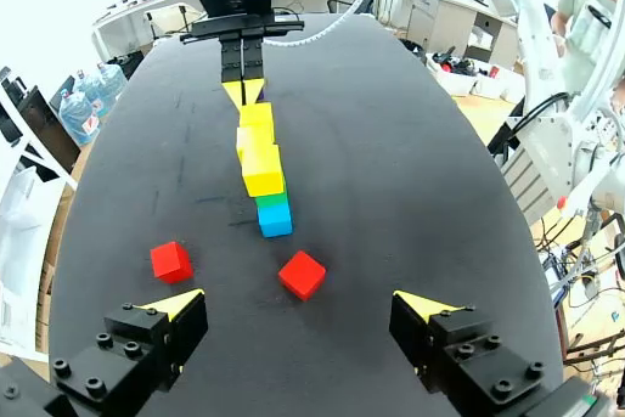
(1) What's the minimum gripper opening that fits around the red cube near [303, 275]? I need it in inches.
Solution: The estimated width of the red cube near [303, 275] is 1.3 in.
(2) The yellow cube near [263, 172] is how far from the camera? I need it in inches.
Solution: The z-distance from the camera to the yellow cube near [263, 172] is 7.7 in.
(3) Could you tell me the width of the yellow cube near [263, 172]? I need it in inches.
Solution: The estimated width of the yellow cube near [263, 172] is 1.2 in.
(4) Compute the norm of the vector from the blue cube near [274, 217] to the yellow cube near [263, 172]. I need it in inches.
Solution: Measured in 3D, the distance from the blue cube near [274, 217] to the yellow cube near [263, 172] is 2.3 in.
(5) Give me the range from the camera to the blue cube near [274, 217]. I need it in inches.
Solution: The distance between the camera and the blue cube near [274, 217] comes out to 9.5 in.
